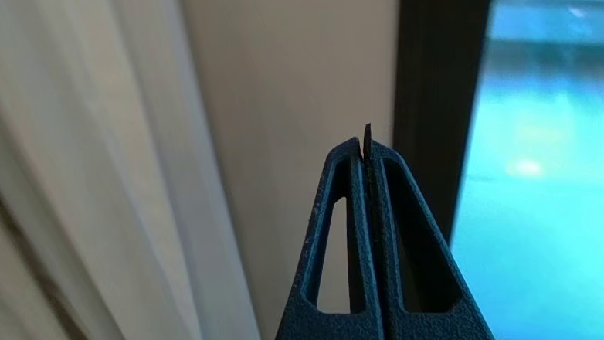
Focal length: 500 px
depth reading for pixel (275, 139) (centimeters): 58.3
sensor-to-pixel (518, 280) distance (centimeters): 124.0
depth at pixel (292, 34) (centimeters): 48.4
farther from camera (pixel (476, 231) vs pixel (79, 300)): pixel (476, 231)
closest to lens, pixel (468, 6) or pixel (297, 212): pixel (468, 6)
